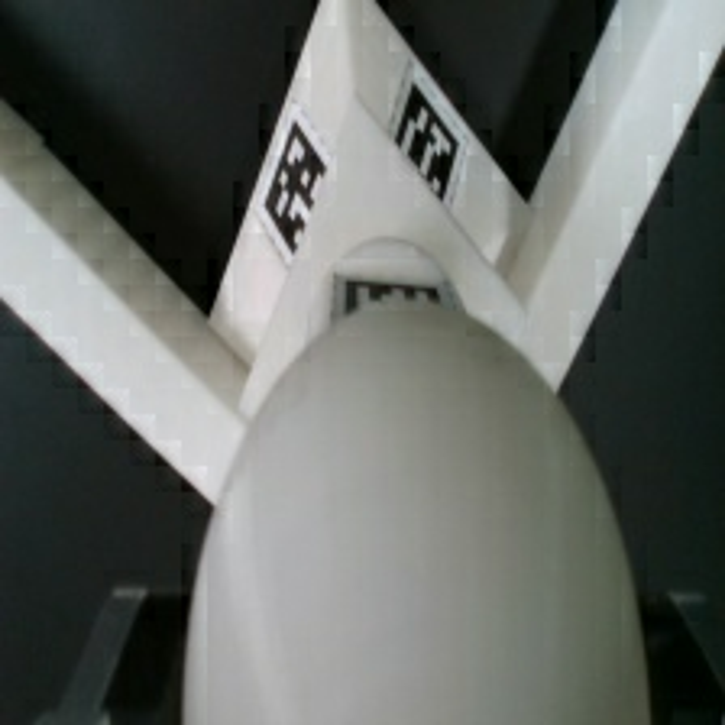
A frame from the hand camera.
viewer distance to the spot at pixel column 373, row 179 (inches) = 5
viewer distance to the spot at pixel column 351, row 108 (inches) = 5
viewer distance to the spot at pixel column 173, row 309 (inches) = 7
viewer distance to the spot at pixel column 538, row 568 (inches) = 3
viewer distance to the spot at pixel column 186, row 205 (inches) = 7
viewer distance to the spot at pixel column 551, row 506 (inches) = 3
